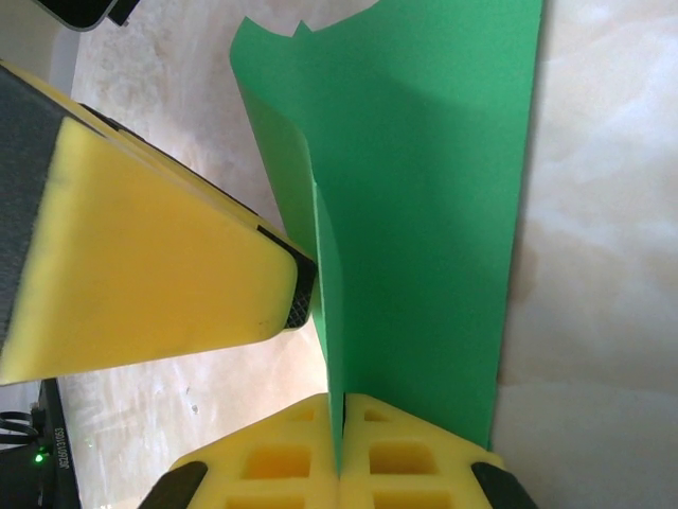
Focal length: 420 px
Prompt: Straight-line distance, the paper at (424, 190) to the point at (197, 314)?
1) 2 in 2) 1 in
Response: 1

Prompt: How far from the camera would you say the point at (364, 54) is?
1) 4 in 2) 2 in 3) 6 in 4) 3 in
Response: 1

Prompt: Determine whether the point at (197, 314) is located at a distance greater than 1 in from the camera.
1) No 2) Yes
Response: 2

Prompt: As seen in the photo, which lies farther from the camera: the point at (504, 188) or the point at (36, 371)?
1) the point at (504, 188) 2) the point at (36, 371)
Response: 1

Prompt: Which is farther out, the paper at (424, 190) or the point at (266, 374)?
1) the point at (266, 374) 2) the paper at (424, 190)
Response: 1

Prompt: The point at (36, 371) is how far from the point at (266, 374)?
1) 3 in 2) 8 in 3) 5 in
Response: 1

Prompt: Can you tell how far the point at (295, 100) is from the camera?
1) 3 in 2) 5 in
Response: 2

